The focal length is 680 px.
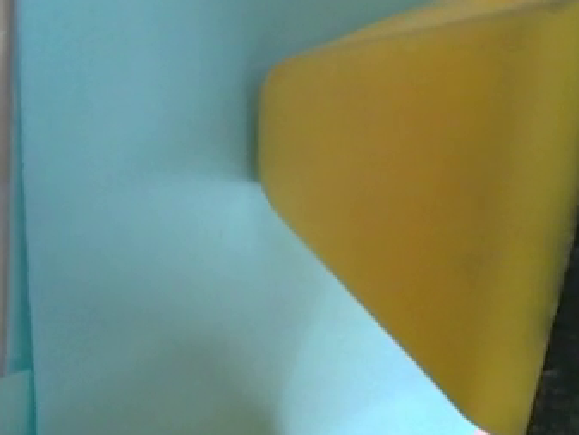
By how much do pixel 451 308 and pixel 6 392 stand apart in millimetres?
44

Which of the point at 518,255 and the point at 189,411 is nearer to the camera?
the point at 518,255

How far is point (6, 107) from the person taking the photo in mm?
61

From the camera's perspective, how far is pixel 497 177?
0.156ft

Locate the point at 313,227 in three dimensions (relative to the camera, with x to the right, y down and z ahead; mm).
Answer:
(2, 1, 69)

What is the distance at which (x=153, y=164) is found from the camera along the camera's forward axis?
0.231 feet

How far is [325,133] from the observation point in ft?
0.214

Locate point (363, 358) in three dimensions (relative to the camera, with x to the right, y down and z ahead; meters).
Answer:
(0.011, 0.020, 0.096)

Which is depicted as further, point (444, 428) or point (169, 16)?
point (444, 428)

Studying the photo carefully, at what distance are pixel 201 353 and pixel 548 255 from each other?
0.046 m

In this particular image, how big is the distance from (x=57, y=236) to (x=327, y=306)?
38mm

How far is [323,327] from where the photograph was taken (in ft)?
0.297

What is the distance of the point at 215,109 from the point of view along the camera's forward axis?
73 millimetres

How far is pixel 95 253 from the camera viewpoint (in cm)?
6.9

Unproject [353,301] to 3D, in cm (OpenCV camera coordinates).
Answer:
(0.9, 1.2, 9.3)

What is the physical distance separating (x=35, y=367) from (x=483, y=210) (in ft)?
0.153

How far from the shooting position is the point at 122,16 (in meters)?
0.065

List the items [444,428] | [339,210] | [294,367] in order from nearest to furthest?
[339,210]
[294,367]
[444,428]

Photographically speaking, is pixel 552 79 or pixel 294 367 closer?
pixel 552 79

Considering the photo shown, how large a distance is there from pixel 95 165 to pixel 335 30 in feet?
0.107

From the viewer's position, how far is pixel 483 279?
50mm

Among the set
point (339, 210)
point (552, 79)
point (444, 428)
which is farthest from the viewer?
point (444, 428)
